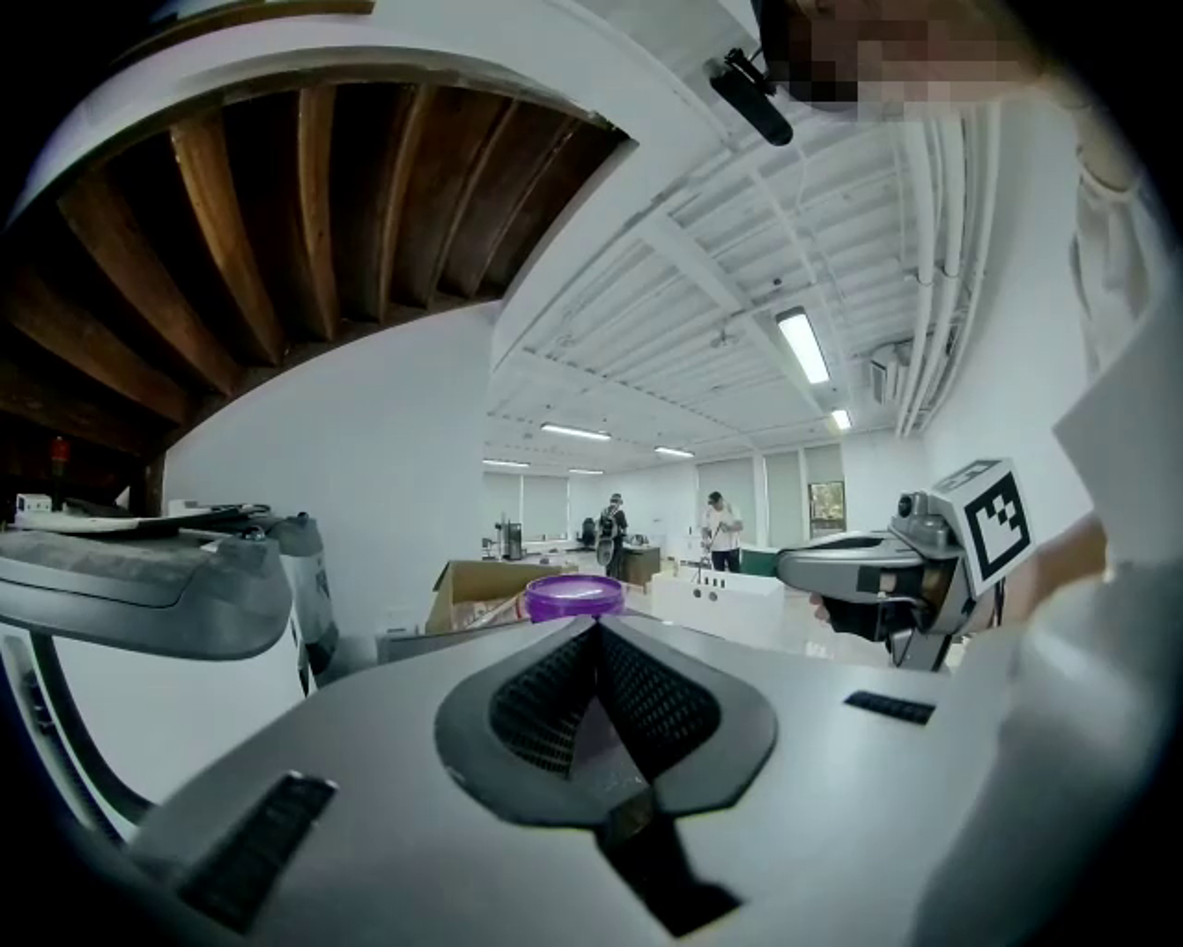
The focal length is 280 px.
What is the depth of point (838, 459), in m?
4.272
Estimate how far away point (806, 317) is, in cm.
133.5
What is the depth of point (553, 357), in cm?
266.5
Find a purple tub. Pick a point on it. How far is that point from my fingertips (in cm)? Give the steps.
Where the fingertips would meet: at (611, 602), depth ≈ 11.0 cm
Purple tub: at (573, 592), depth ≈ 42.6 cm
Ahead = object depth - fingertip depth = 42.6 - 11.0 = 31.6 cm
Right of the fingertips ≈ -3.8 cm
Down from the fingertips ≈ 13.7 cm
Straight-line distance = sqrt(ahead^2 + right^2 + down^2) = sqrt(31.6^2 + (-3.8)^2 + 13.7^2) = 34.7 cm
